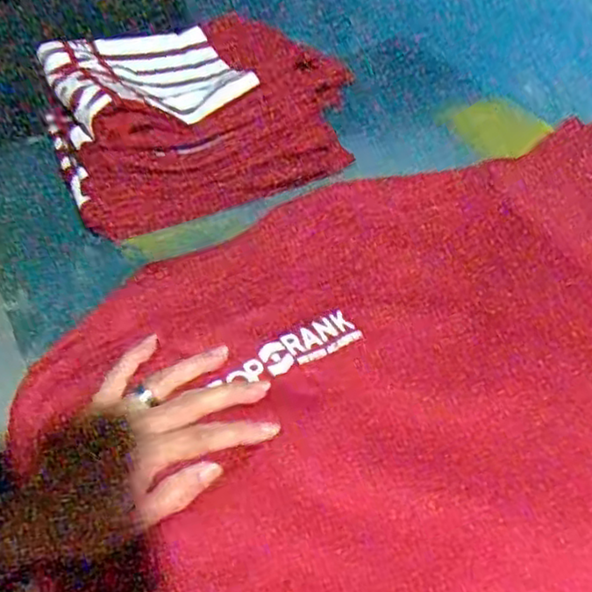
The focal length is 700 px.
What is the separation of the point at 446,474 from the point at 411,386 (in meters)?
0.076

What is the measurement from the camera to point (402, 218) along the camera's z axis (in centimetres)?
66.5

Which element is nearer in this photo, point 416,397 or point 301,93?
point 416,397

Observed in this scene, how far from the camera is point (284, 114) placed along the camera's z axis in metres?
0.759

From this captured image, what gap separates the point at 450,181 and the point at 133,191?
1.121ft

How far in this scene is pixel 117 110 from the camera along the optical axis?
2.248 ft

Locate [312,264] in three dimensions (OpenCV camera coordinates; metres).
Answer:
(0.016, -0.031, 0.683)

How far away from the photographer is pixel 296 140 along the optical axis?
0.793 meters

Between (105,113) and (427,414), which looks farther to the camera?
(105,113)

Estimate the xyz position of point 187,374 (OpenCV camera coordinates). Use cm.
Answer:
(-8.5, 6.1, 54.3)

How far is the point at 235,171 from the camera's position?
77.5cm

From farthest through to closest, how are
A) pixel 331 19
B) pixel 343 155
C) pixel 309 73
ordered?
pixel 343 155
pixel 309 73
pixel 331 19

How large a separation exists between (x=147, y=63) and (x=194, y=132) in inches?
7.41

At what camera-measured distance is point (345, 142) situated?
832 mm

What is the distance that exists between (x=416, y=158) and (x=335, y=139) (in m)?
0.117

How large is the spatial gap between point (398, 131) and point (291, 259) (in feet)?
0.812

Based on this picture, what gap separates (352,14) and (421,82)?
150 mm

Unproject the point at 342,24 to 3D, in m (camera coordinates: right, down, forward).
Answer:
(0.043, -0.249, 0.636)

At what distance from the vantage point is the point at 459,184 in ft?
2.264

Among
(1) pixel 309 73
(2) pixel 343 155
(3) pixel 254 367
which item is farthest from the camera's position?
(2) pixel 343 155

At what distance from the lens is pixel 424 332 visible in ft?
1.910

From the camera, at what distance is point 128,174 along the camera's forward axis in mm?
746
